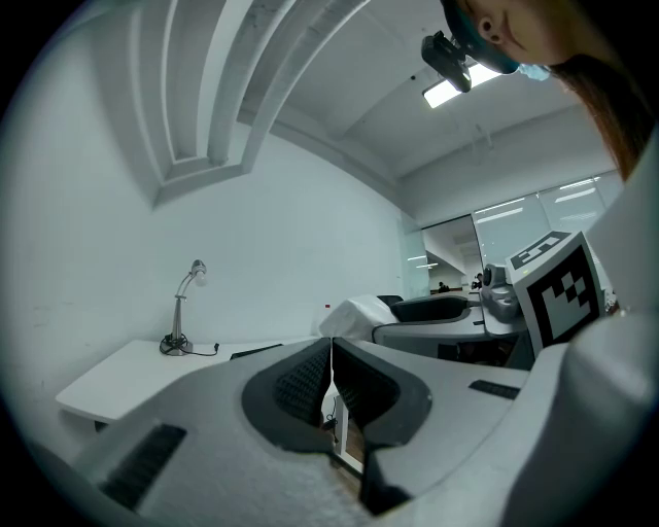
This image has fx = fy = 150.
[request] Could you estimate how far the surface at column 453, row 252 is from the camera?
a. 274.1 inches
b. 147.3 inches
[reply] b
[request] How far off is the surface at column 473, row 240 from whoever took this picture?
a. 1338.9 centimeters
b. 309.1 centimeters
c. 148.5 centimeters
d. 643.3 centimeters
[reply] b
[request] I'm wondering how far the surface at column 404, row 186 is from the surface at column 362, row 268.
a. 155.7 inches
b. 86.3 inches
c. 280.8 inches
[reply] b
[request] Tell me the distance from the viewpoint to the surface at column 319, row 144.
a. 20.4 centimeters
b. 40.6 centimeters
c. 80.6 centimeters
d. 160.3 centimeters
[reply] d
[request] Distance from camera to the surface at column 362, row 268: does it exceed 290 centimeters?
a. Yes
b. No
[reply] b
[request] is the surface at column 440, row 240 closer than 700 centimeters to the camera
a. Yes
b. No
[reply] a
